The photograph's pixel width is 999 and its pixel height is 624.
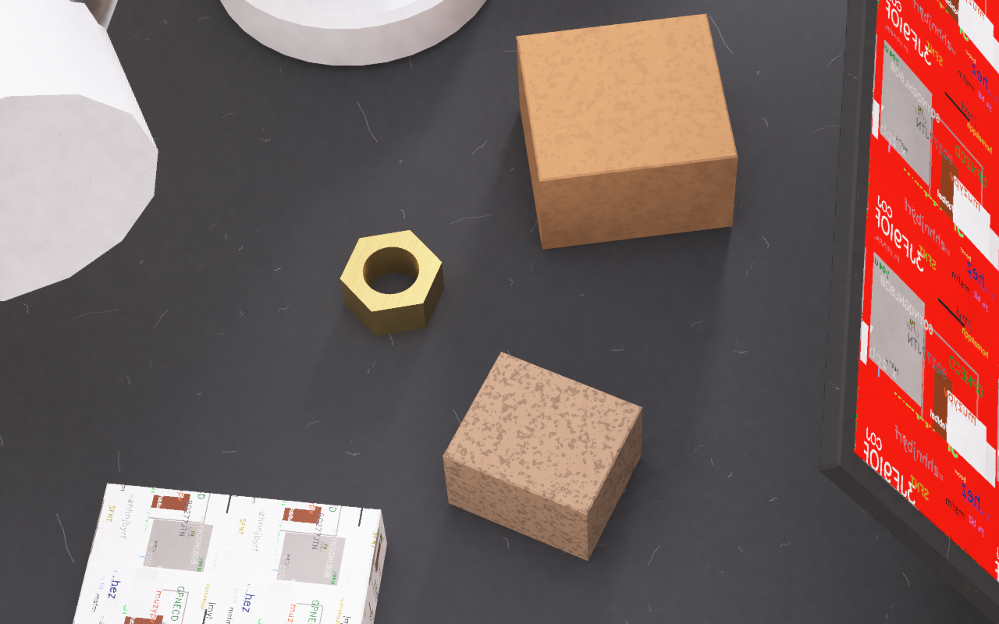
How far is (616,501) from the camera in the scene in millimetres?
950

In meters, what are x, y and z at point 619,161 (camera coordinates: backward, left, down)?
(-0.979, -0.051, -0.064)

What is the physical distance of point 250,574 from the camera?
907 millimetres

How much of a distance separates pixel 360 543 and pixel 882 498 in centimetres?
23.6

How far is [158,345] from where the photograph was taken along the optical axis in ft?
3.288

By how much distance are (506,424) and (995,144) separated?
22.4 cm

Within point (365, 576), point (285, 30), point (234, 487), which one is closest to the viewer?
point (365, 576)

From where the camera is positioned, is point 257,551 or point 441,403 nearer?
point 257,551

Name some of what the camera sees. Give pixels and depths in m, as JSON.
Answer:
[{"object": "nut", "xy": [387, 260], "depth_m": 1.009}]

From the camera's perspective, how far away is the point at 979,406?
84.5cm

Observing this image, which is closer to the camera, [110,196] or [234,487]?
[110,196]

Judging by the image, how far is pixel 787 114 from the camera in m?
1.055

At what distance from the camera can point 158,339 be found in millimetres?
1004

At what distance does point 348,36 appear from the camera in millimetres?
1057

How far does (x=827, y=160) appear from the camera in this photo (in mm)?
1041

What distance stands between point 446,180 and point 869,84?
263 millimetres

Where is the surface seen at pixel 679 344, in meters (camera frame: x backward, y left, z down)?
(-0.992, -0.077, 0.014)

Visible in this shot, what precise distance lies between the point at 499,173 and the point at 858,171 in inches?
10.48
